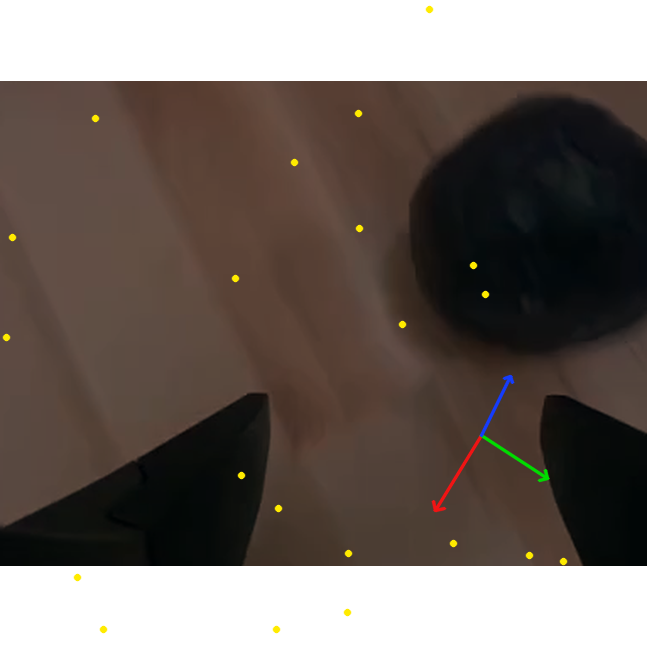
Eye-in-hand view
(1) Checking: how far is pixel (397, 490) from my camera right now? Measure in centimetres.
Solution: around 15 cm
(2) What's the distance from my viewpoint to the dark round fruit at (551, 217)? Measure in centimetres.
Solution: around 11 cm
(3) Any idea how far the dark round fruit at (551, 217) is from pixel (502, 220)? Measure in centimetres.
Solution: around 1 cm
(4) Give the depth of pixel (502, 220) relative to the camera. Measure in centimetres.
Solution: around 11 cm
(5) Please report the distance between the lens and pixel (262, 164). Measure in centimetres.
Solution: around 16 cm
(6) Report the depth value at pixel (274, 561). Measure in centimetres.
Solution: around 14 cm
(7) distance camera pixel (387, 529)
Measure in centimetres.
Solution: around 15 cm
